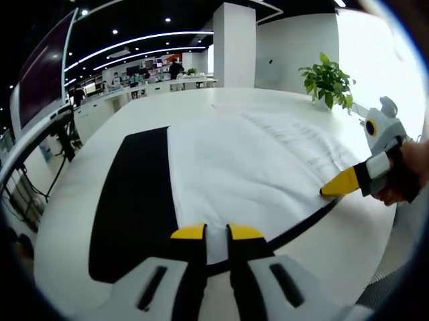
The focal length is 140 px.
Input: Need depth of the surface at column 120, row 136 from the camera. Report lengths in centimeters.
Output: The camera is 30.2 cm from the surface at column 120, row 136.
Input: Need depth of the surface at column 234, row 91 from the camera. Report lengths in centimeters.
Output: The camera is 81.1 cm from the surface at column 234, row 91.
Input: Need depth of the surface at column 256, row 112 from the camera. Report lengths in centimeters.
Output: The camera is 42.5 cm from the surface at column 256, row 112.
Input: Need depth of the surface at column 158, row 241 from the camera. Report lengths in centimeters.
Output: The camera is 10.9 cm from the surface at column 158, row 241.
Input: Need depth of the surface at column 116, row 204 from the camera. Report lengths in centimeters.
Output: The camera is 13.9 cm from the surface at column 116, row 204.
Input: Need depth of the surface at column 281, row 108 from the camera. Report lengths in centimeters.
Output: The camera is 49.8 cm from the surface at column 281, row 108.
